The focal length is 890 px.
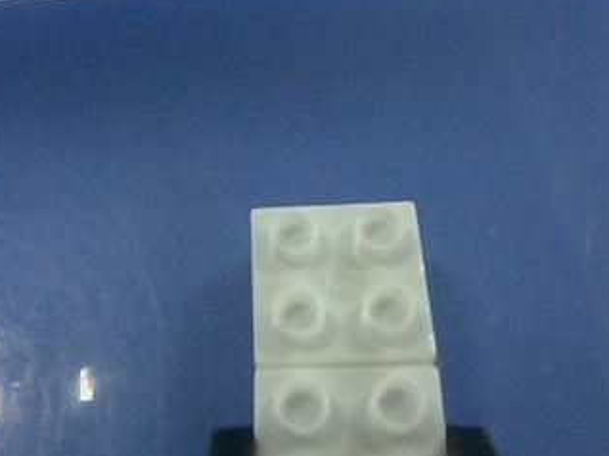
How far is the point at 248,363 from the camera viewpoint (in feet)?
0.59

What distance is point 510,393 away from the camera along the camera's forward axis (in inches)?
6.94

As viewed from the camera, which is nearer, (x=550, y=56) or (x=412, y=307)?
(x=412, y=307)

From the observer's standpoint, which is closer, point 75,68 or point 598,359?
point 598,359

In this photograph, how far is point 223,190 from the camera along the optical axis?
19.8 cm

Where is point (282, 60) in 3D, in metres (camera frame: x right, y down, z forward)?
(-0.005, -0.041, 0.217)

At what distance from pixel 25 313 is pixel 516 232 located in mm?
105

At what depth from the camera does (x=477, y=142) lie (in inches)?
8.09

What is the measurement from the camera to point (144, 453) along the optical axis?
0.17 metres

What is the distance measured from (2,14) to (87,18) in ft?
0.07

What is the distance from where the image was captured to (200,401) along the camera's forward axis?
0.17 metres

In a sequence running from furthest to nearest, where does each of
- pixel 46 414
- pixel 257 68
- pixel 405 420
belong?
pixel 257 68 > pixel 46 414 > pixel 405 420

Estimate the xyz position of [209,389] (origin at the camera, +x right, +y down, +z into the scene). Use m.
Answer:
(-0.019, 0.031, 0.176)

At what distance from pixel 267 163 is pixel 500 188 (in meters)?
0.05

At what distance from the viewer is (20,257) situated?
189mm

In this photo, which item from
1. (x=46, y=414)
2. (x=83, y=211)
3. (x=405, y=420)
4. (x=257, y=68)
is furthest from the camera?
(x=257, y=68)

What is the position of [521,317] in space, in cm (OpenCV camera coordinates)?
(4.4, 1.8, 18.4)

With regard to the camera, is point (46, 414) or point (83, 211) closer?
point (46, 414)

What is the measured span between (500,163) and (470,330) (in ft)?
0.14

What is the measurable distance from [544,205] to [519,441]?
0.05 m

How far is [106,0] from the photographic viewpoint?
8.90 inches

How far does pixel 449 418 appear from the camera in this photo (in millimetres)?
174
